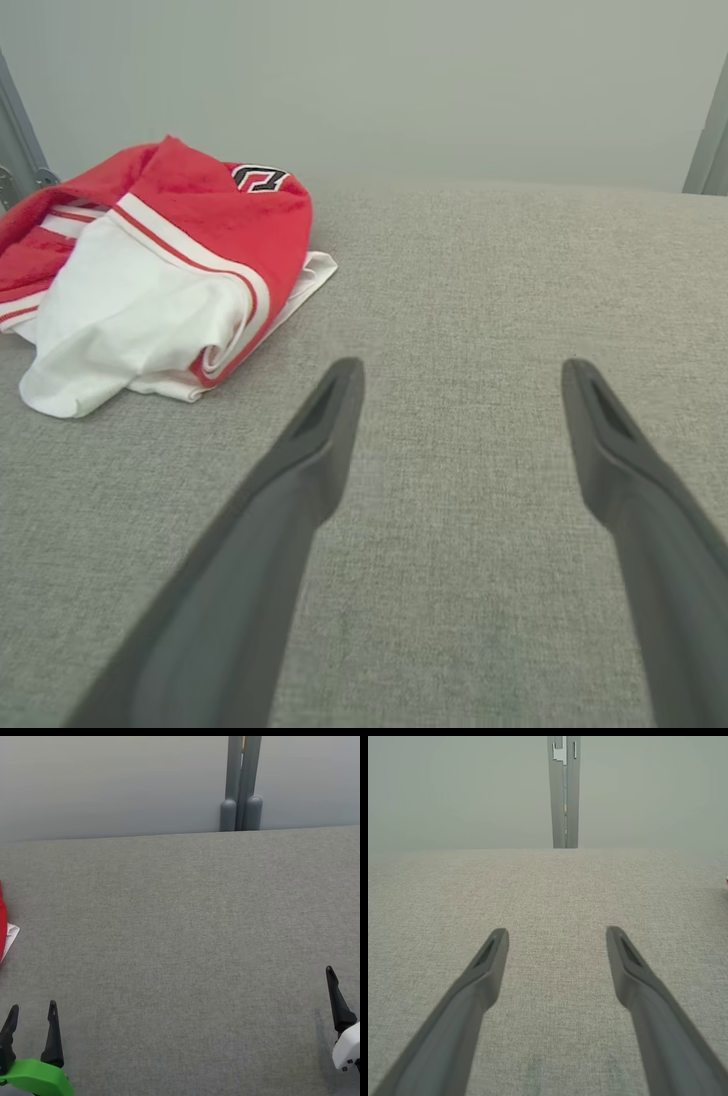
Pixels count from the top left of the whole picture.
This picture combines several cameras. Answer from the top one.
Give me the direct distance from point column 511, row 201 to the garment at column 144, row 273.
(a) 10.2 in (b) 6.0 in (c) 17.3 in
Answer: (a) 10.2 in
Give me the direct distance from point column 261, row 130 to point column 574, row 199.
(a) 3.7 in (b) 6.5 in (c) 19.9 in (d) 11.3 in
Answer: (c) 19.9 in
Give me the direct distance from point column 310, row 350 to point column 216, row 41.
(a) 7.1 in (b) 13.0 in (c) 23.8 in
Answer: (c) 23.8 in
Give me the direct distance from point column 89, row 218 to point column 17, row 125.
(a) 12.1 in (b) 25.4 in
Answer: (b) 25.4 in
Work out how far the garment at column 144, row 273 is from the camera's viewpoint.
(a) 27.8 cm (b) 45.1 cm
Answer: (a) 27.8 cm
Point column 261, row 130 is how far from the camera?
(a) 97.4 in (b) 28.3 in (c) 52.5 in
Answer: (b) 28.3 in
